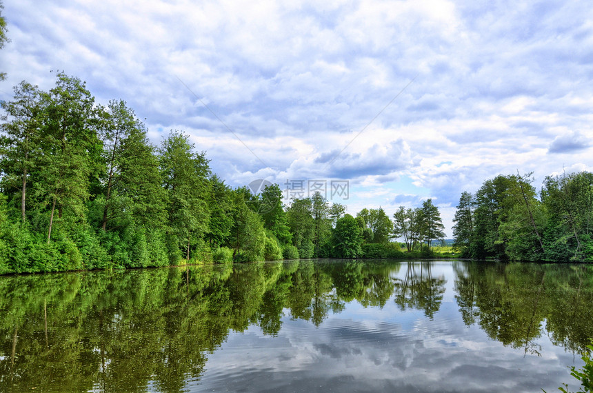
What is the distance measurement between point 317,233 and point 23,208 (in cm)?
5579

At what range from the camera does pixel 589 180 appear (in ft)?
126

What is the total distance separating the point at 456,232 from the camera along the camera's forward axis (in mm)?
62906

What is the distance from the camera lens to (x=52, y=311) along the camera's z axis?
9.62 metres

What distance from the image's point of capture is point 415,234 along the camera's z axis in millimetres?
74688

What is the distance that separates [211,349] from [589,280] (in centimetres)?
2104

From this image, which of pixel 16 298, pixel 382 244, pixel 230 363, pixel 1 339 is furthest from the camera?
pixel 382 244

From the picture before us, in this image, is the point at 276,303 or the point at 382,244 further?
the point at 382,244

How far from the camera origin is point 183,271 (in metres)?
27.8

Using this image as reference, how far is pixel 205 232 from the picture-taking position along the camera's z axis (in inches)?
1548

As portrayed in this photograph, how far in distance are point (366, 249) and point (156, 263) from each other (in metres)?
49.2

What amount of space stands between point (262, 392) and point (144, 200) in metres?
28.1

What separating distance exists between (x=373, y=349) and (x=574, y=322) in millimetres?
5903

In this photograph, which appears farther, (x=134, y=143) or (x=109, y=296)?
(x=134, y=143)

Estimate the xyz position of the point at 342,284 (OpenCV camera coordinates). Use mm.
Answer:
(2565, 4919, 18297)

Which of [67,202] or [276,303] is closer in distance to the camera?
[276,303]

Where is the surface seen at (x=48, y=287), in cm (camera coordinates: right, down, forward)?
(-1113, 410, 1469)

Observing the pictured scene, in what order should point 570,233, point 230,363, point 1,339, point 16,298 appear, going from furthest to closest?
point 570,233, point 16,298, point 1,339, point 230,363

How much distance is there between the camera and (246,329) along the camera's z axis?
8.06 metres

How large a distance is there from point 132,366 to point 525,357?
7135mm

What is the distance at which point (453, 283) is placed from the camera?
18.5 m

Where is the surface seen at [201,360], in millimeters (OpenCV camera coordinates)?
(-1693, 2924, 5840)

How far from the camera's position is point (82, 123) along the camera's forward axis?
84.4 feet
